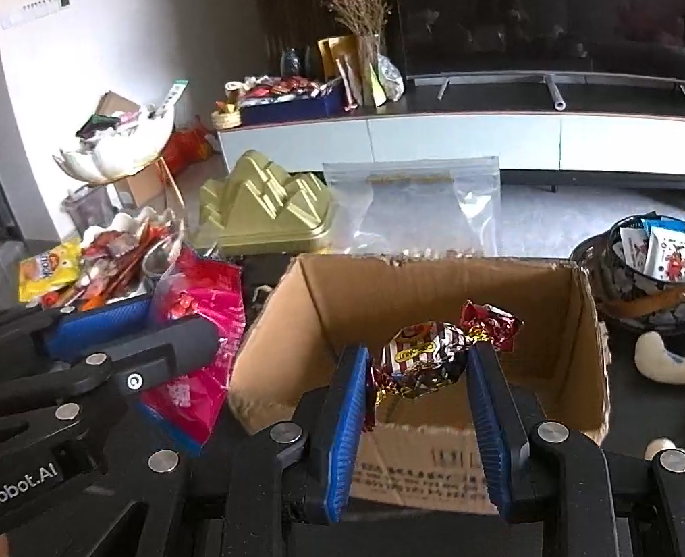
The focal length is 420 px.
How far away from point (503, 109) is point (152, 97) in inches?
88.73

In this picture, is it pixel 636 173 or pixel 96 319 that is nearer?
pixel 96 319

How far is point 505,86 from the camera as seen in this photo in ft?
4.401

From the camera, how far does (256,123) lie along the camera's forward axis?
58.67 inches

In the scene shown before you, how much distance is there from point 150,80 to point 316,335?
2653mm

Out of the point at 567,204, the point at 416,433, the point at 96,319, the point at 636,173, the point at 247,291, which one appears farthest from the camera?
the point at 567,204

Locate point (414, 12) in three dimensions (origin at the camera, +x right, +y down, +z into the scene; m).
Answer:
(0.231, -0.974, 1.288)

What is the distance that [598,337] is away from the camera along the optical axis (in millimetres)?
215

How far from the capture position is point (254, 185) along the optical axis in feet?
1.644

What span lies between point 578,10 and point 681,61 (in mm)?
460

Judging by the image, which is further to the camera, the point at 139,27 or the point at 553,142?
the point at 139,27

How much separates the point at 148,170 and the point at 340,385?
251.6 cm

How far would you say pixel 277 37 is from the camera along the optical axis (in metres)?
1.609

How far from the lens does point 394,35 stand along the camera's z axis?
1.367 m

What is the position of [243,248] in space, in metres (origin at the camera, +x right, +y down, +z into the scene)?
(-0.126, -0.036, 0.517)

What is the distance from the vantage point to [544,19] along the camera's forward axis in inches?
44.66

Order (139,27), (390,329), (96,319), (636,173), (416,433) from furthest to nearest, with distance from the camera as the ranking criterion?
(139,27), (636,173), (390,329), (416,433), (96,319)

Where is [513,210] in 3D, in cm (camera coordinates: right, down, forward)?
(59.0, -23.3, 133.8)

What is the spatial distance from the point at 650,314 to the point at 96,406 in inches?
18.46

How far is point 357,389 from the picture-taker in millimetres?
101

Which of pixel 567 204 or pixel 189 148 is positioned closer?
pixel 567 204

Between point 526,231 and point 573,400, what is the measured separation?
1.086 m

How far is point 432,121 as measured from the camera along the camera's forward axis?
1256 millimetres
